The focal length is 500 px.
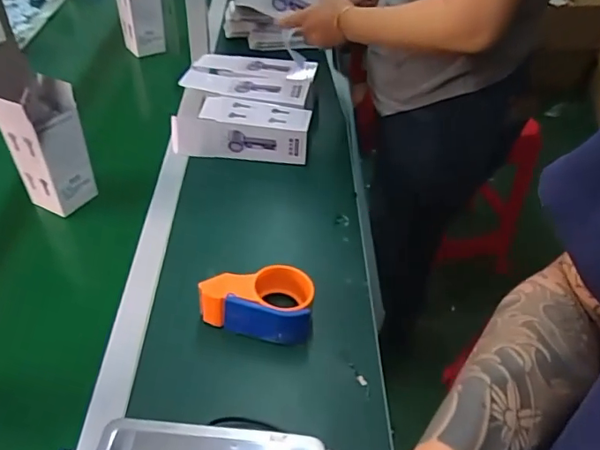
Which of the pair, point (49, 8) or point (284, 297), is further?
point (49, 8)

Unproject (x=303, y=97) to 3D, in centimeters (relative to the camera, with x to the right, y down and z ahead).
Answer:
(0.6, -23.3, 92.3)

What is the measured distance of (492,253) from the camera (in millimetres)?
1538

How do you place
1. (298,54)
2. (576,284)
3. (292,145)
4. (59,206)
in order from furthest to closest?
(298,54)
(292,145)
(59,206)
(576,284)

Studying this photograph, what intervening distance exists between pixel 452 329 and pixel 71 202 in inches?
47.05

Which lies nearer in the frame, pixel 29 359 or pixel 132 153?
pixel 29 359

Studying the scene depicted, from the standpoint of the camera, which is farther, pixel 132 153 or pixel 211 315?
pixel 132 153

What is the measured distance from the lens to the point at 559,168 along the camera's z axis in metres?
0.332

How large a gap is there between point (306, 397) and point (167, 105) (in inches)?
32.90

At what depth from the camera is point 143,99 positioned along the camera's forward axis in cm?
120.8

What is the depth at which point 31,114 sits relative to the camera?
0.666m

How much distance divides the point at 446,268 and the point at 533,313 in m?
1.248

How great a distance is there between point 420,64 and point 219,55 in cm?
42.6

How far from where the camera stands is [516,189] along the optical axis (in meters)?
1.442

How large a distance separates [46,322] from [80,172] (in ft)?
1.232

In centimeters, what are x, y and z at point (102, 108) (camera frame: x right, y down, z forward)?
(-47.8, -28.3, 122.1)

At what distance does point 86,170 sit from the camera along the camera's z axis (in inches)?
30.24

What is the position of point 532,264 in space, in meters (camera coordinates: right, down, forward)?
(0.713, 0.120, 1.547)

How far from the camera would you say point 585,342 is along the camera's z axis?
325 mm

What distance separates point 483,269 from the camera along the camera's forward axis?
154.3cm

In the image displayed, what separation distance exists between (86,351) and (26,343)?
0.109 meters

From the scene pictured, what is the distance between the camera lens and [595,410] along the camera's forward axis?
238 millimetres

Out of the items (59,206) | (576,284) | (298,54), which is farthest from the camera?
(298,54)
